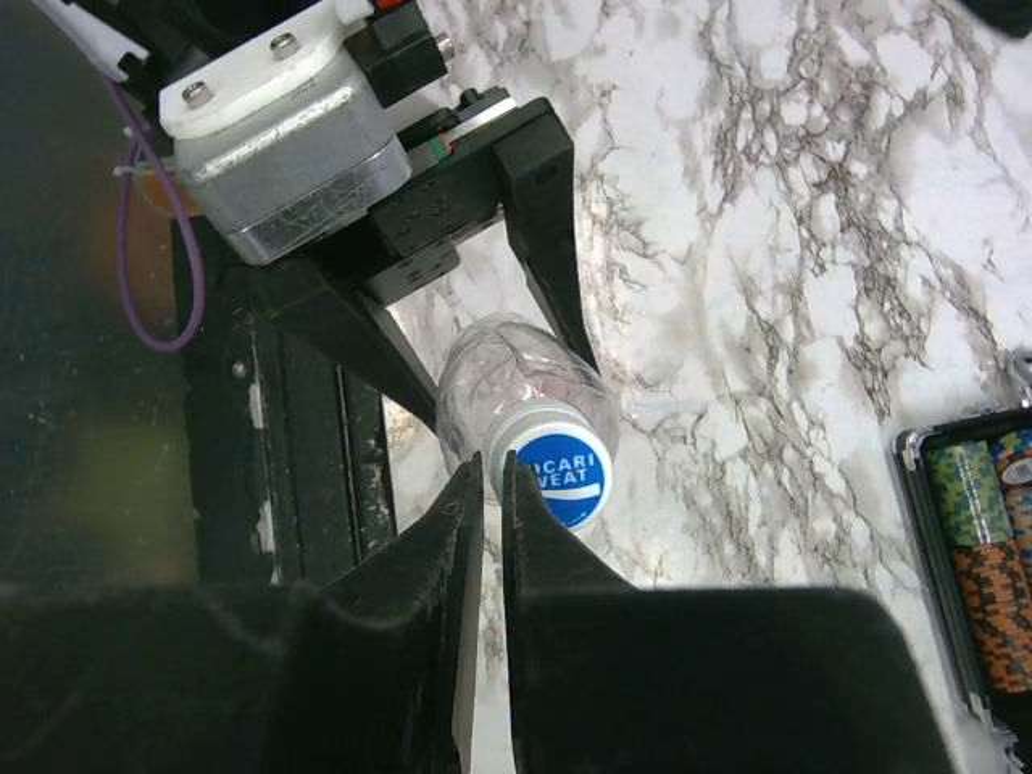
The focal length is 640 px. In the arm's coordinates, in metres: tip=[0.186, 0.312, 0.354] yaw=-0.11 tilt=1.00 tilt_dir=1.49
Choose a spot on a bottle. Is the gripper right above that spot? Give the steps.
Bottle: at (568, 428)
Going straight down, the gripper lands at: (534, 473)
Gap right in the image ≈ 0.018 m
Gap up in the image ≈ 0.011 m
Image right, in the arm's axes = (cos(yaw), sin(yaw)) = (cos(-0.11), sin(-0.11)) = (0.994, -0.110)
Image up, in the arm's axes = (-sin(yaw), cos(yaw)) = (0.110, 0.994)
Move = gap right · image right + gap up · image up = 0.018 · (0.994, -0.110) + 0.011 · (0.110, 0.994) = (0.019, 0.009) m
Target = tip + move = (0.186, 0.312) + (0.019, 0.009) = (0.205, 0.321) m
Distance to move = √(0.019² + 0.009²) = 0.021 m
Lined up (within 0.02 m)? 0.021 ≥ 0.02, so no
